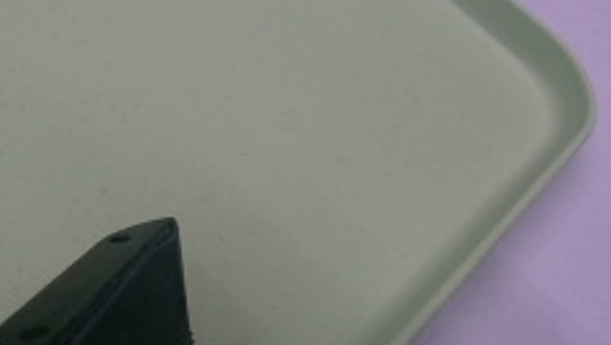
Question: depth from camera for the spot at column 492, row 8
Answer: Around 0.192 m

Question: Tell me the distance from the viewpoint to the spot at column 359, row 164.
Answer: Around 0.146 m

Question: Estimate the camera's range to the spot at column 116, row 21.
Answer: Around 0.151 m

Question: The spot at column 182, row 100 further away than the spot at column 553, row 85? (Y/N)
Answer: N

